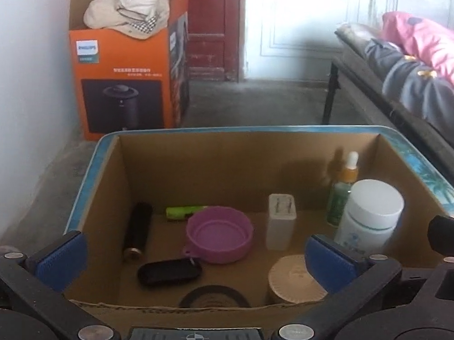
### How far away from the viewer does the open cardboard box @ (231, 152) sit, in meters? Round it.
Close to 0.37 m.

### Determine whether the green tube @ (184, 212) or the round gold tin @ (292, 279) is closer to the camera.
the round gold tin

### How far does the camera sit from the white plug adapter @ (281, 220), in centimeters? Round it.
Roughly 33 cm from the viewpoint.

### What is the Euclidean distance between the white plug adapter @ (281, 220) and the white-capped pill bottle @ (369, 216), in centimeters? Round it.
Around 11 cm, point to point.

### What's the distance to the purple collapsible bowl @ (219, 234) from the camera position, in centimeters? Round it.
The purple collapsible bowl @ (219, 234) sits about 37 cm away.

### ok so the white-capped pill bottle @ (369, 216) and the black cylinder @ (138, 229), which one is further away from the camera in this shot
The black cylinder is deeper.

